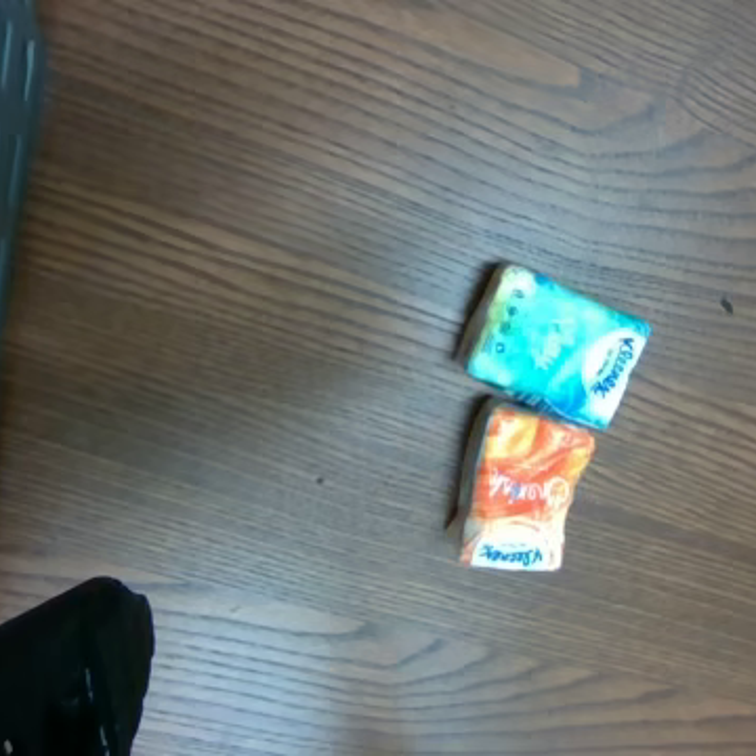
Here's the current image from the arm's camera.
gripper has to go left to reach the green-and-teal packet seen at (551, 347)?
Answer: no
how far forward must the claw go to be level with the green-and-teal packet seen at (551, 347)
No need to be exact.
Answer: Something like 21 centimetres.
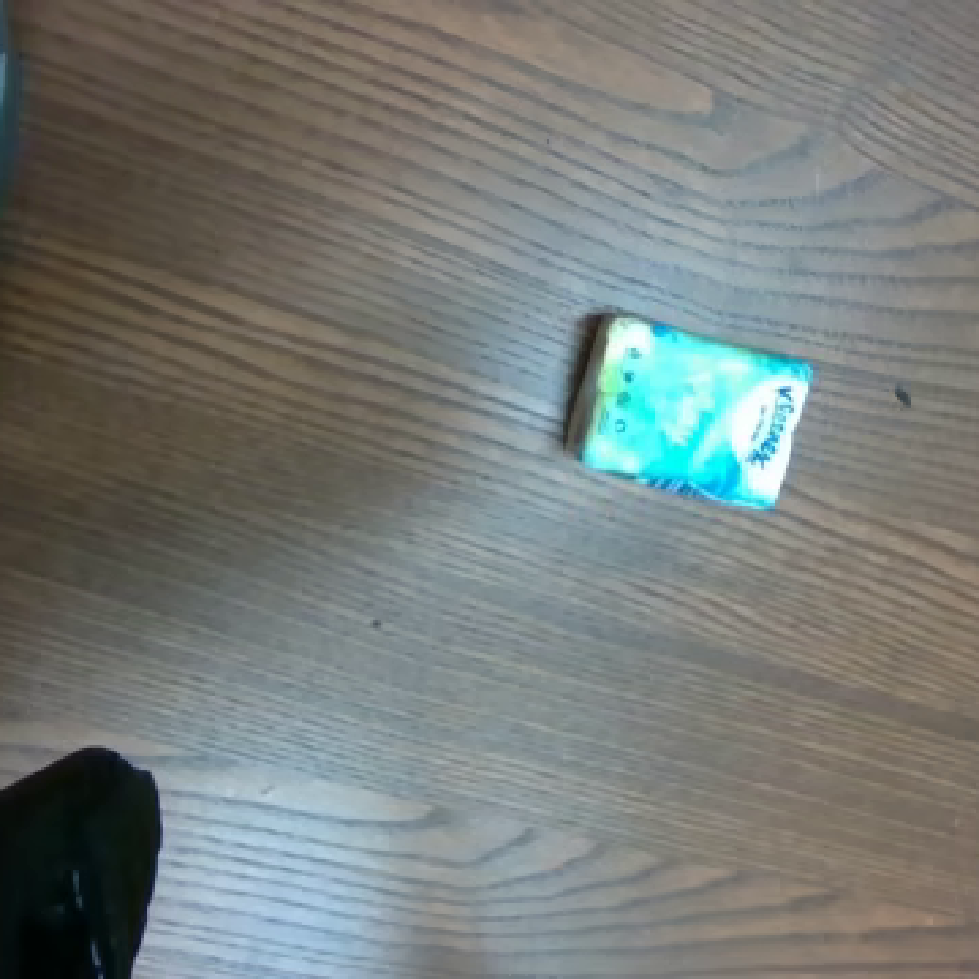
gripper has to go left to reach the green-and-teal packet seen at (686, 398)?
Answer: no
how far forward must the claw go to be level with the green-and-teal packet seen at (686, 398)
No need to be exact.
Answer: Something like 21 centimetres.
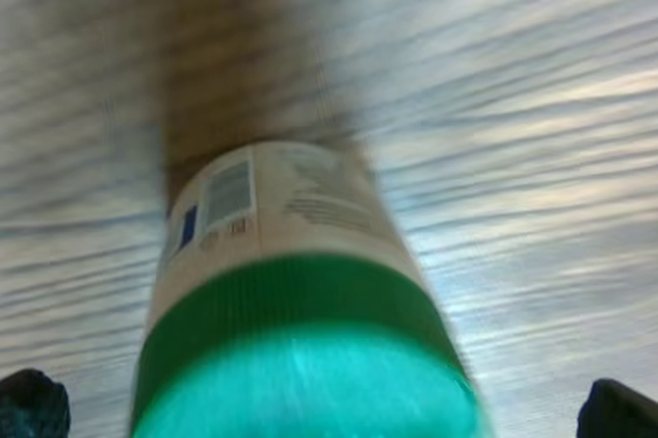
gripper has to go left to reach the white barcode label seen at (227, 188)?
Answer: yes
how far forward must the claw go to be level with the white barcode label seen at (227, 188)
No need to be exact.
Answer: Something like 5 centimetres.
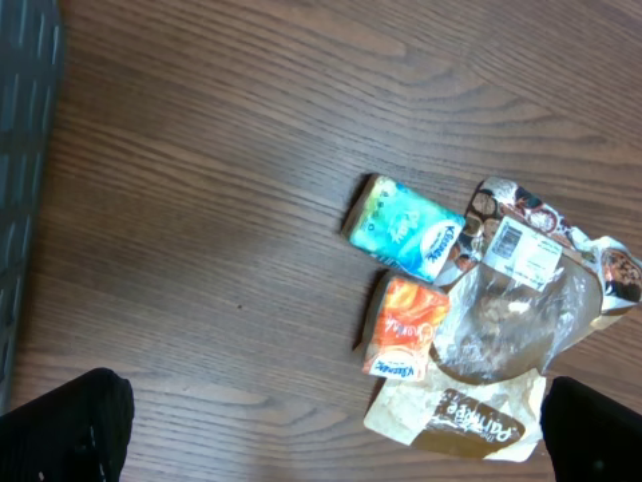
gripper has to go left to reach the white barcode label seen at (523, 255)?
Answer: no
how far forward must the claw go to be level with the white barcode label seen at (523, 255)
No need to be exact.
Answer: Something like 22 centimetres.
